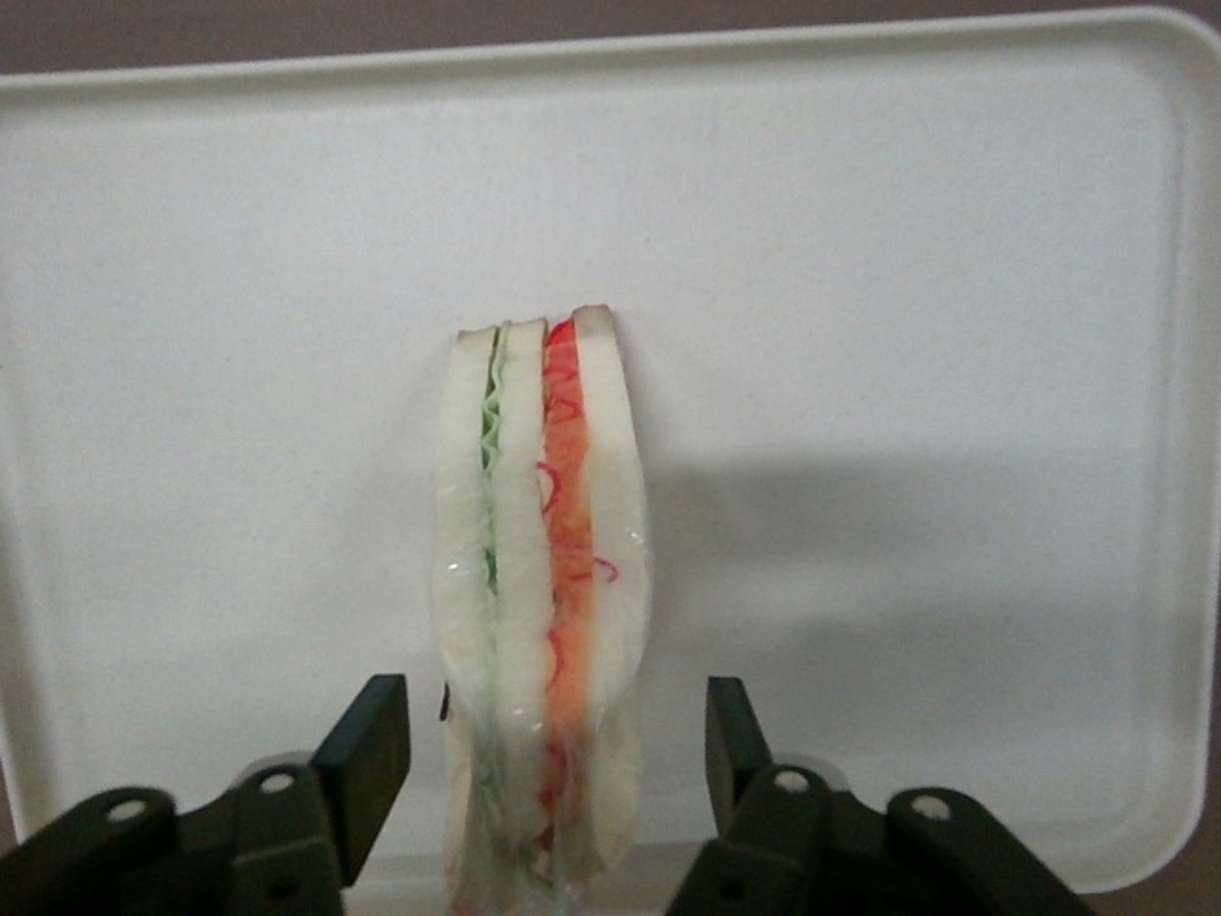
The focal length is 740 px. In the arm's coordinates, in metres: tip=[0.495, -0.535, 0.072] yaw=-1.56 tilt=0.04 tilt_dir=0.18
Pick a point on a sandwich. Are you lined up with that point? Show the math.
Sandwich: pixel (544, 592)
Spot straight below the gripper: (560, 705)
Gap right in the picture ≈ -0.003 m
Gap up in the picture ≈ 0.027 m
Picture right, in the arm's axes = (cos(yaw), sin(yaw)) = (cos(-1.56), sin(-1.56)) = (0.011, -1.000)
Picture up, in the arm's axes = (-sin(yaw), cos(yaw)) = (1.000, 0.011)
Move = gap right · picture right + gap up · picture up = -0.003 · (0.011, -1.000) + 0.027 · (1.000, 0.011) = (0.027, 0.003) m
Goal = tip + move = (0.495, -0.535) + (0.027, 0.003) = (0.522, -0.532) m
Distance to move = √(0.027² + 0.003²) = 0.027 m
Lined up (within 0.02 m)? 0.027 ≥ 0.02, so no
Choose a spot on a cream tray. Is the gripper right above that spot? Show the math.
Cream tray: pixel (916, 380)
Spot straight below the gripper: (560, 705)
Gap right in the picture ≈ 0.104 m
Gap up in the picture ≈ 0.069 m
Picture right, in the arm's axes = (cos(yaw), sin(yaw)) = (cos(-1.56), sin(-1.56)) = (0.011, -1.000)
Picture up, in the arm's axes = (-sin(yaw), cos(yaw)) = (1.000, 0.011)
Move = gap right · picture right + gap up · picture up = 0.104 · (0.011, -1.000) + 0.069 · (1.000, 0.011) = (0.070, -0.103) m
Goal = tip + move = (0.495, -0.535) + (0.070, -0.103) = (0.565, -0.638) m
Distance to move = √(0.070² + (-0.103)²) = 0.125 m
Lined up (within 0.02 m)? 0.125 ≥ 0.02, so no
